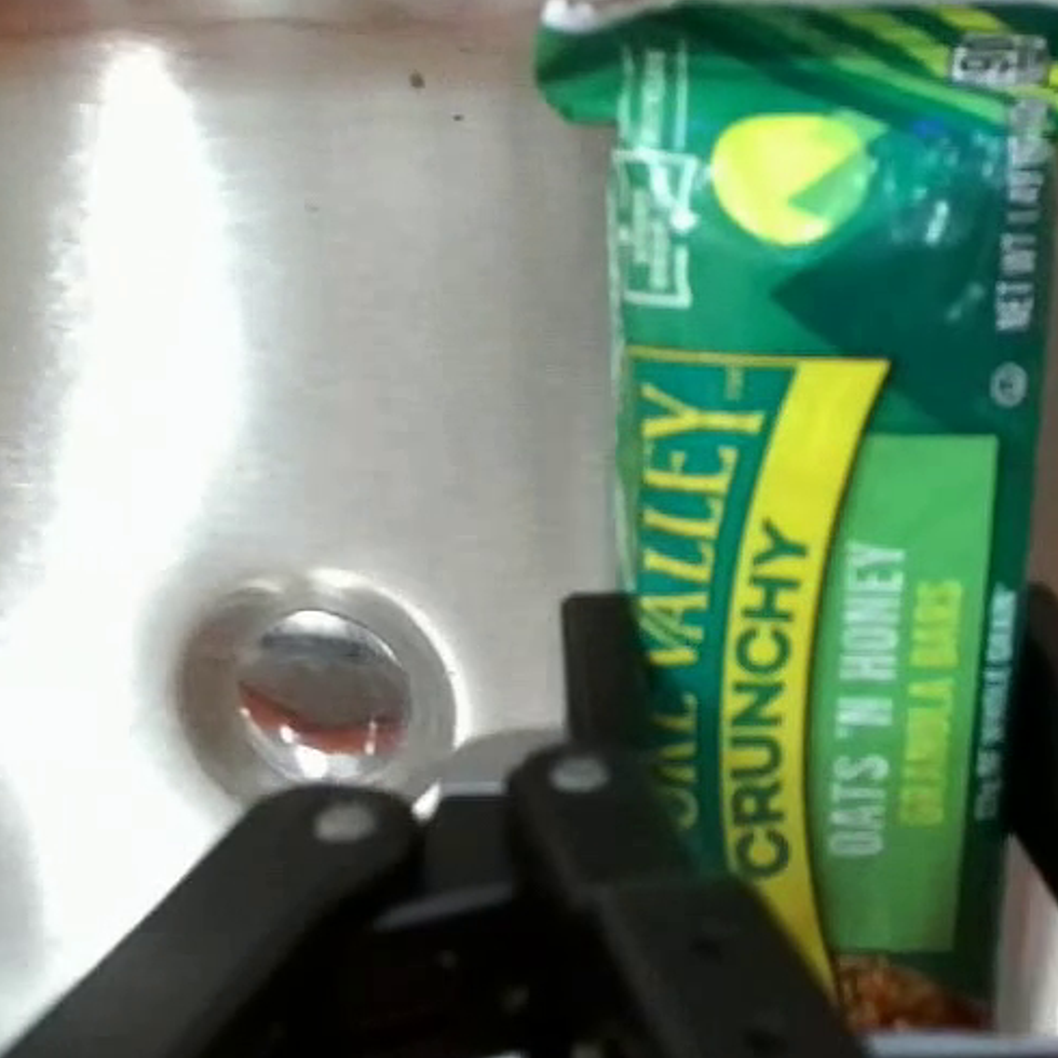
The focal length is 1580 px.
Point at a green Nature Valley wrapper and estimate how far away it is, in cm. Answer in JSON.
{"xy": [843, 121], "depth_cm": 13.5}
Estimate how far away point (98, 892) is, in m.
0.392
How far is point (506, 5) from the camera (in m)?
0.303
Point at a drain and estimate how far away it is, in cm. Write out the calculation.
Pixel: (314, 689)
Endpoints: (179, 686), (449, 683)
Apparent size = sqrt((449 - 179)**2 + (686 - 683)**2) = 270 px
Physical size ~ 6.5 cm
Distance from the camera = focal length * physical size / apparent size = 1580 * 6.5 / 270 = 38.0 cm
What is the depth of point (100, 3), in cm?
31.9
